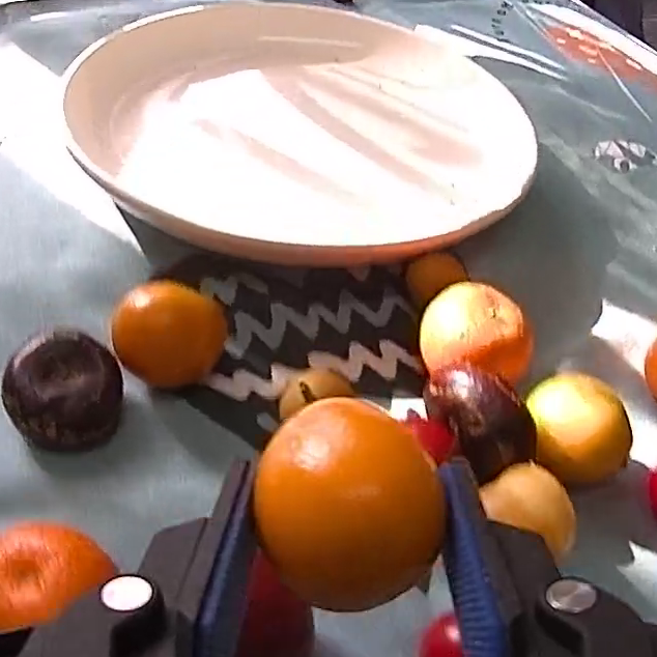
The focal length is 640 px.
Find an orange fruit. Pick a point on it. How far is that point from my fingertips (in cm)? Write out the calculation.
Where the fingertips would meet: pixel (345, 478), depth ≈ 13.1 cm
Orange fruit: pixel (349, 503), depth ≈ 10.0 cm
Forward = object depth - fingertip depth = 10.0 - 13.1 = -3.1 cm
Right of the fingertips ≈ 0.1 cm
Down from the fingertips ≈ -0.4 cm
Distance = √(forward² + right² + down²) = √((-3.1)² + 0.1² + (-0.4)²) = 3.1 cm
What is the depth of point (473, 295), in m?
0.238
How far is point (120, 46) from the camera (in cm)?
34.1
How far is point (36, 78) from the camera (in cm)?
35.9
